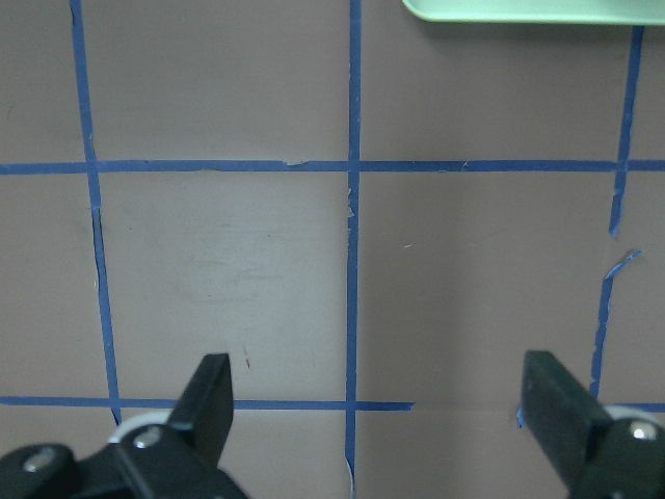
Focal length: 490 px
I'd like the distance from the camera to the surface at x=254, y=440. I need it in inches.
19.4 inches

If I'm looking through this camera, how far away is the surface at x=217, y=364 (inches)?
5.3 inches

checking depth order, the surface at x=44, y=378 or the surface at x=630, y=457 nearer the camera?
the surface at x=630, y=457

